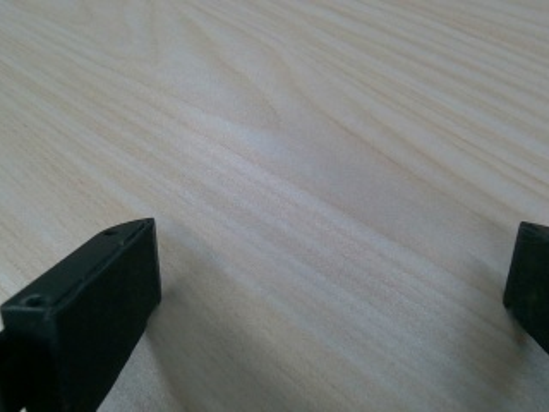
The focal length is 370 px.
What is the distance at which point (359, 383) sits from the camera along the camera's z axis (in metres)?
0.09

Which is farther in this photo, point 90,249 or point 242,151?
point 242,151

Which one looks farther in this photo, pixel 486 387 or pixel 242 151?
pixel 242 151

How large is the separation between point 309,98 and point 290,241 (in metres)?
0.05

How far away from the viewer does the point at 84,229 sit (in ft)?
0.36

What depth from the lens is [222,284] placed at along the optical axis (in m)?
0.10

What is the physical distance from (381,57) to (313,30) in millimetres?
29

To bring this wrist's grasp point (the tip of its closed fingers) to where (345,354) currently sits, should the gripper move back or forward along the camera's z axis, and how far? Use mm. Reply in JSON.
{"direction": "back", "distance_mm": 21}

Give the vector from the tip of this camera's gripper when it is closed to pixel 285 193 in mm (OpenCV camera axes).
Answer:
(-11, -12, 1)

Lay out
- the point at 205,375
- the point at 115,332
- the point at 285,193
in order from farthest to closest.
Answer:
the point at 285,193, the point at 205,375, the point at 115,332

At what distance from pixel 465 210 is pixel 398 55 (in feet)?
0.21

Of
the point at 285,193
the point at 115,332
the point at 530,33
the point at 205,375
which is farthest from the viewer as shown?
the point at 530,33

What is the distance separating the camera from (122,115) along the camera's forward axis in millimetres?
130

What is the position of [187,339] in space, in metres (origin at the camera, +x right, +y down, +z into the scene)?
(-0.022, 0.034, 0.095)

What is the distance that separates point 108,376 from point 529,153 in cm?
12.9

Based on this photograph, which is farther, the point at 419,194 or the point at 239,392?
the point at 419,194

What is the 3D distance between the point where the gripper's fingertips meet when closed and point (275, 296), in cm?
2.5

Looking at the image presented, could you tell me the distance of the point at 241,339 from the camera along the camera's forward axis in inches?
3.71

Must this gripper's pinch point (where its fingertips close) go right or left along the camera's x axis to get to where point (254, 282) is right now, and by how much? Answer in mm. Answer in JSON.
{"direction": "left", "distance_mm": 20}

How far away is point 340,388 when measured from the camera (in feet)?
0.29

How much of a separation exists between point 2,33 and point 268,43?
0.11 metres

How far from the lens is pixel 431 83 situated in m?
0.13

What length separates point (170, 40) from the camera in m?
0.15

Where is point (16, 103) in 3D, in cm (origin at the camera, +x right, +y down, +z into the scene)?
(-9.1, -3.6, 13.5)

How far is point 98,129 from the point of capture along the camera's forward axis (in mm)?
128

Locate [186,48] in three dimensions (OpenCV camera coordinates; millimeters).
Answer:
(-33, -60, 143)

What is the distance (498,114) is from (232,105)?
9.0 cm
